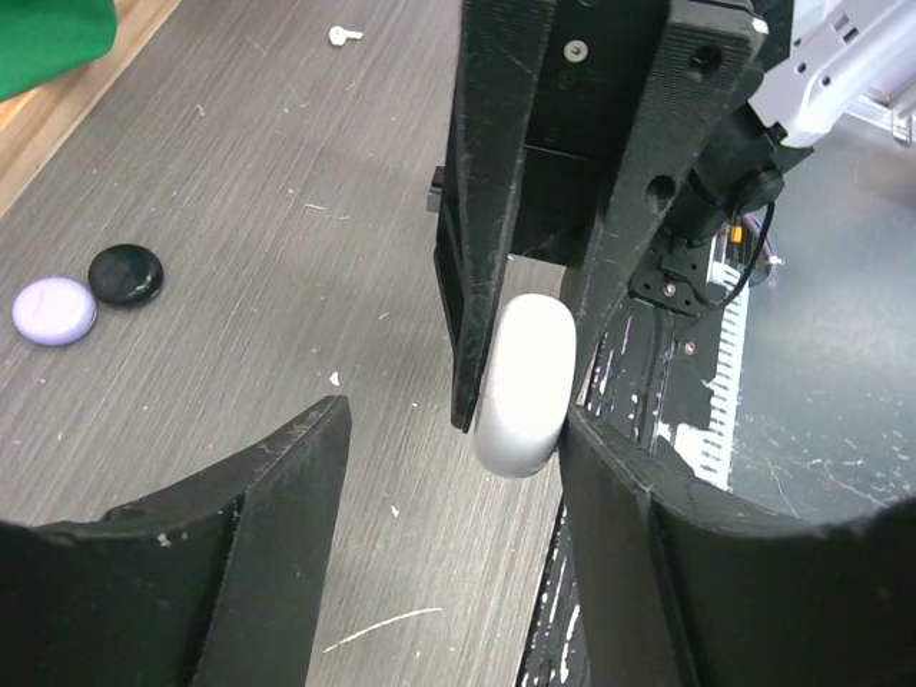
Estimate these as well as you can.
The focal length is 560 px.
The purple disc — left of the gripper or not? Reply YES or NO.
YES
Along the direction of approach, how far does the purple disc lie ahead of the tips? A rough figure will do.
roughly 177mm
